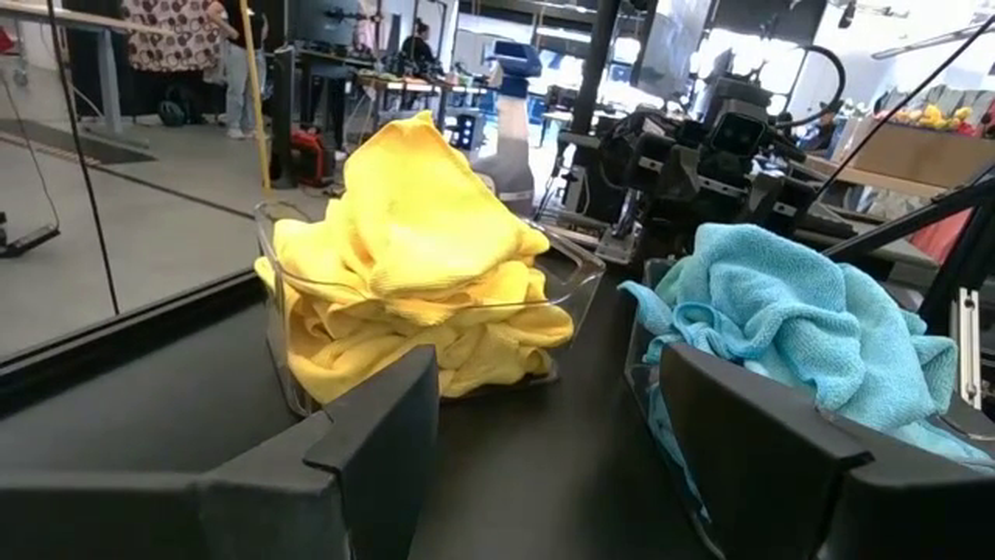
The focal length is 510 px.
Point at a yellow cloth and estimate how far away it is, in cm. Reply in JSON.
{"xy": [412, 262], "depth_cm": 29.9}
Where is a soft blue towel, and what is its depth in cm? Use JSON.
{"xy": [779, 310], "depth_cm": 28.5}
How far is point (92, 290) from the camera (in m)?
2.137
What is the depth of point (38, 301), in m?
1.990
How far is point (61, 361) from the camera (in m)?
0.332
